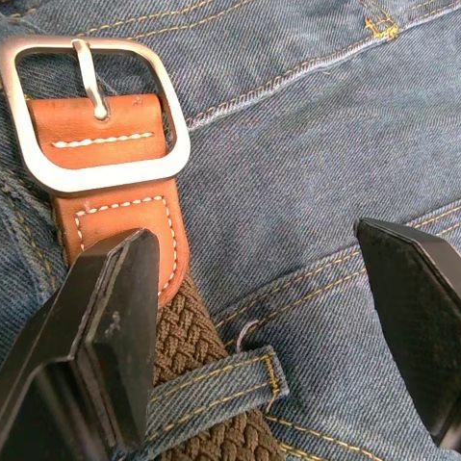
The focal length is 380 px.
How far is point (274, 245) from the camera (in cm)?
12.3
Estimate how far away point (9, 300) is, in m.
0.089
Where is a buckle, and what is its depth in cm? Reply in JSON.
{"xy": [61, 181], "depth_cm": 9.2}
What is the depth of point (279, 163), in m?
0.130
